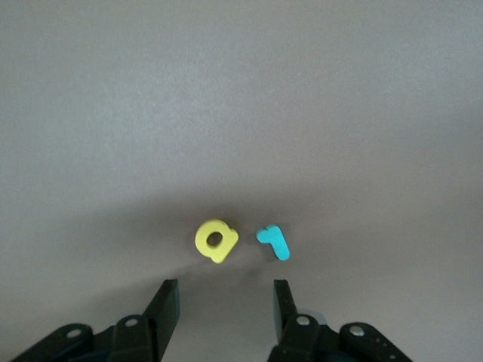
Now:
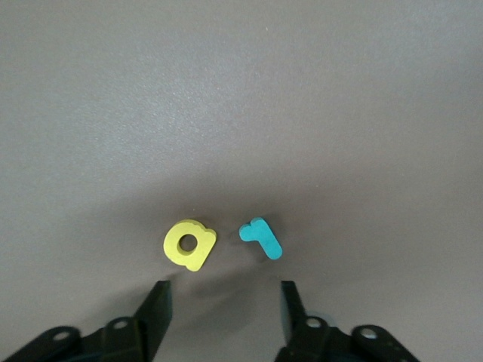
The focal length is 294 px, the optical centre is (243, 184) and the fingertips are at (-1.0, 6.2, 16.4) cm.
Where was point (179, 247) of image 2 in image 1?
[207, 242]
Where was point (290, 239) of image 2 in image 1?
[298, 244]
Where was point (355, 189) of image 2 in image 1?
[354, 208]
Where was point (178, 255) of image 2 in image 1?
[206, 248]
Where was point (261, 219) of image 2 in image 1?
[276, 226]
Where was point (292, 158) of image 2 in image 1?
[305, 179]
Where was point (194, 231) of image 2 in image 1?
[221, 230]
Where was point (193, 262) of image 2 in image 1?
[217, 255]
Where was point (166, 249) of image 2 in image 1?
[197, 242]
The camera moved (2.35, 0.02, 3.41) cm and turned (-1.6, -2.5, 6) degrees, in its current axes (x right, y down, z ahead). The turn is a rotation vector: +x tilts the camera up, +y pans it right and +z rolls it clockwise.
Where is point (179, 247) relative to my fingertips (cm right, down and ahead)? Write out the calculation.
Match in image 1: (207, 242)
Lens distortion: small
With the camera's turn undone = (207, 242) rotated by (1.6, 2.5, -6) degrees = (226, 236)
Shift in x = 226 − 179 = 47 px
Pixels from centre = 226 − 243 = -17 px
Depth = (focal length × move right − pixels from centre × move ahead) ÷ shift = (294 × 2.35 − (-17) × 3.41) ÷ 47 = (690.9 − (-57.97)) ÷ 47 = 748.87 ÷ 47 = 15.9 cm
Right of the camera = (x − centre x) × depth ÷ focal length = (179 − 243) × 15.9 ÷ 294 = -3.5 cm
Down from the camera = (y − centre y) × depth ÷ focal length = (247 − 184) × 15.9 ÷ 294 = 3.4 cm
Offset = (right, down, depth) − fingertips = (-3.5, 3.4, 15.9) − (-1.0, 6.2, 16.4) = (-2.5, -2.8, -0.5) cm
Between the fingers? no
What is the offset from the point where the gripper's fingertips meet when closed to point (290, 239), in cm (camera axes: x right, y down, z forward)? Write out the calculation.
Match in image 1: (298, 244)
Lens distortion: small
With the camera's turn undone = (298, 244) rotated by (1.6, 2.5, -6) degrees = (317, 229)
Shift in x = 317 − 290 = 27 px
Pixels from centre = 317 − 243 = 74 px
Depth = (focal length × move right − pixels from centre × move ahead) ÷ shift = (294 × 2.35 − 74 × 3.41) ÷ 27 = (690.9 − 252.34) ÷ 27 = 438.56 ÷ 27 = 16.2 cm
Right of the camera = (x − centre x) × depth ÷ focal length = (290 − 243) × 16.2 ÷ 294 = 2.6 cm
Down from the camera = (y − centre y) × depth ÷ focal length = (239 − 184) × 16.2 ÷ 294 = 3.0 cm
Offset = (right, down, depth) − fingertips = (2.6, 3.0, 16.2) − (-1.0, 6.2, 16.4) = (3.6, -3.2, -0.2) cm
Between the fingers? no
